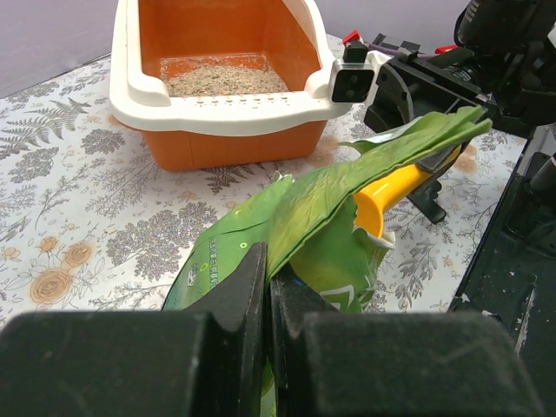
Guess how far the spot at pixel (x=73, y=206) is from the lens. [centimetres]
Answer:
41.5 cm
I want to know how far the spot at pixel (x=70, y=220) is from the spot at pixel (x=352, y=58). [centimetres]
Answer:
36.7 cm
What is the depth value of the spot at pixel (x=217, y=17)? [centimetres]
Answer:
61.4 cm
